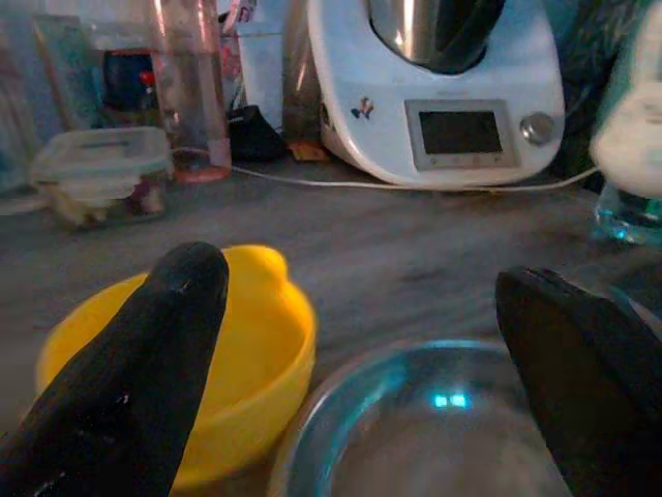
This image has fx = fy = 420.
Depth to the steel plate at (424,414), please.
Approximately 185 millimetres
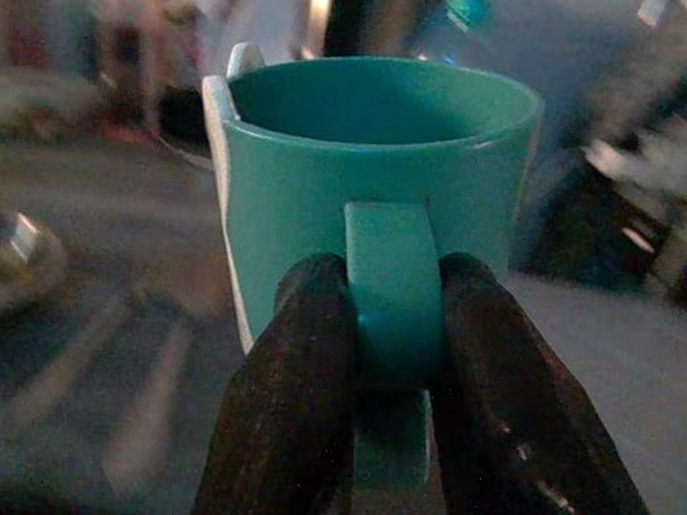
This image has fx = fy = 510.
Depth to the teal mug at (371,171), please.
Approximately 87 millimetres
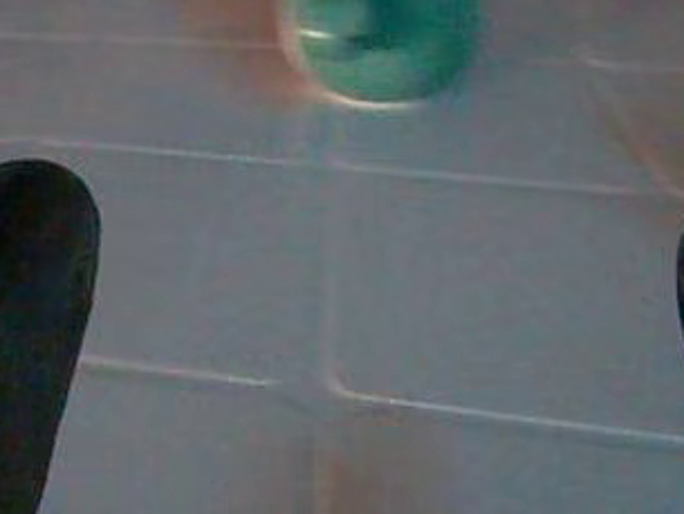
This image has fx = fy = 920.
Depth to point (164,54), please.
Approximately 380 millimetres
